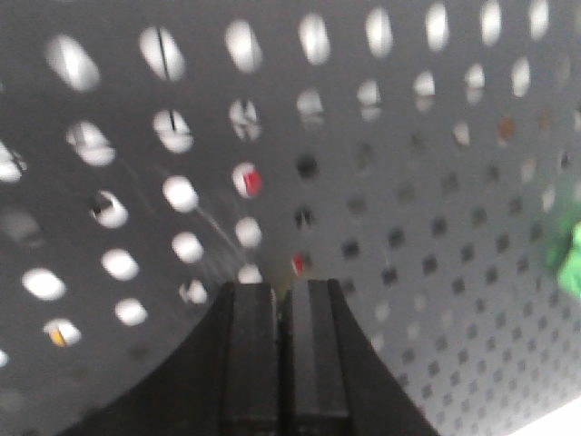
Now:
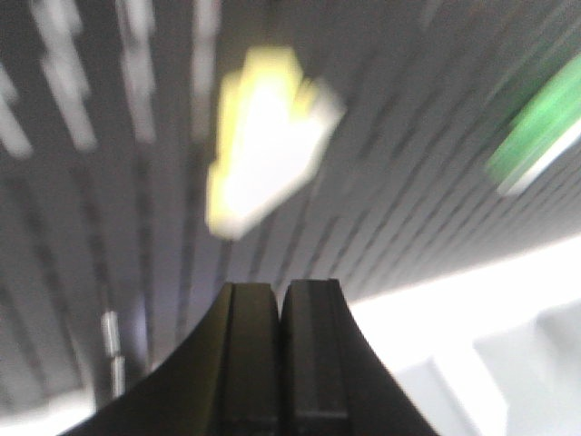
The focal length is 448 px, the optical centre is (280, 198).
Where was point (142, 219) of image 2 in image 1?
hidden
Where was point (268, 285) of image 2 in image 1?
on the gripper
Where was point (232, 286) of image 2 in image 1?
on the gripper
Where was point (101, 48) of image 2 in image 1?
[152, 244]
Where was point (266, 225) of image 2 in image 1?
hidden
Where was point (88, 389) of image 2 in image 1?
out of view
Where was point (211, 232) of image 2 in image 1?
hidden
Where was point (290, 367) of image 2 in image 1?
on the gripper
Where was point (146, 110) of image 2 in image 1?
[201, 289]
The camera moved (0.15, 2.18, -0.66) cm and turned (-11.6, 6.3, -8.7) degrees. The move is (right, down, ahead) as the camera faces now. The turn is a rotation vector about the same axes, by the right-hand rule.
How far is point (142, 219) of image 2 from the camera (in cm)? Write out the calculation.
In image 1: hidden, so can't triangulate
Depth by eye ≈ 16.4 cm
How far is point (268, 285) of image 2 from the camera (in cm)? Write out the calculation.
In image 1: it moves with the camera, so can't triangulate
Depth by eye ≈ 10.6 cm
